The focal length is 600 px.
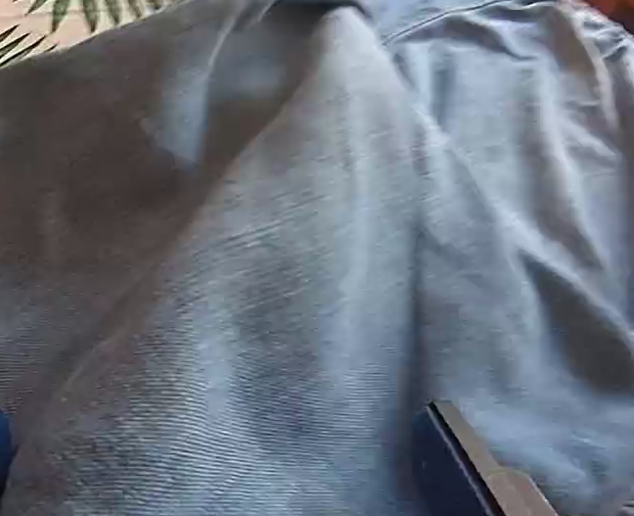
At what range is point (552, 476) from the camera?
0.418 ft

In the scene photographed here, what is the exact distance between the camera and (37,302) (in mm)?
115

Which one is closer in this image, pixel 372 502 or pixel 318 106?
pixel 372 502

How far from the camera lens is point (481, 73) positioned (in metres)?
0.270

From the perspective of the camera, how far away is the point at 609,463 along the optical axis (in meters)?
0.130

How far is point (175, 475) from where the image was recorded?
0.294ft

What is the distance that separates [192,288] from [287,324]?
19mm

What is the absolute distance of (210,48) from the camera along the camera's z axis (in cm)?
15.8

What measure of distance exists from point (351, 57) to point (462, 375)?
0.092m

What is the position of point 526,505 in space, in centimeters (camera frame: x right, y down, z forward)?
(3.3, 3.7, 8.4)

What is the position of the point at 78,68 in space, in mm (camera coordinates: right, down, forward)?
(-61, -50, 144)

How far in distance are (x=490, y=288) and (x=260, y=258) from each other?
0.214 ft

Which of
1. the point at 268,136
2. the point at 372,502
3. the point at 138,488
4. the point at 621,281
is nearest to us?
the point at 138,488

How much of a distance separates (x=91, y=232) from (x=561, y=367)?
0.405 ft

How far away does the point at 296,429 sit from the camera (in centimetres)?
10.7

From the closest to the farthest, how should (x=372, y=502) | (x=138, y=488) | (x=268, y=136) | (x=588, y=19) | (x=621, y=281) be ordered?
(x=138, y=488)
(x=372, y=502)
(x=268, y=136)
(x=621, y=281)
(x=588, y=19)

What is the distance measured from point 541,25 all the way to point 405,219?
9.54 inches

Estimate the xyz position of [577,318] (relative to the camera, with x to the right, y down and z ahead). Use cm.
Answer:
(7.5, 1.7, 16.0)

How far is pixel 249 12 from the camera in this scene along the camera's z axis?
0.560 feet

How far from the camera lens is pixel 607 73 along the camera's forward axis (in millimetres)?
303

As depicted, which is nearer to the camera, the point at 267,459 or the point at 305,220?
the point at 267,459

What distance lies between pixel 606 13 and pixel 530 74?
4.042 ft

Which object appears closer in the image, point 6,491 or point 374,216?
point 6,491
